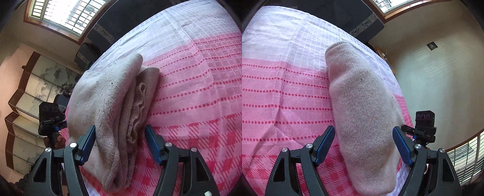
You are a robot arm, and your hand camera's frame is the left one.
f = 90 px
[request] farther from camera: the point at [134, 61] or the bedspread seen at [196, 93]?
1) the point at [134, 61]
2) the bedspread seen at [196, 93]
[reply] 1)
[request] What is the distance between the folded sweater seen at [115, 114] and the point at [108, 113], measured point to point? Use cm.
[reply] 0.8 cm.
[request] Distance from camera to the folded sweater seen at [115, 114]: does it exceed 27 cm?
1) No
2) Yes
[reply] 1)
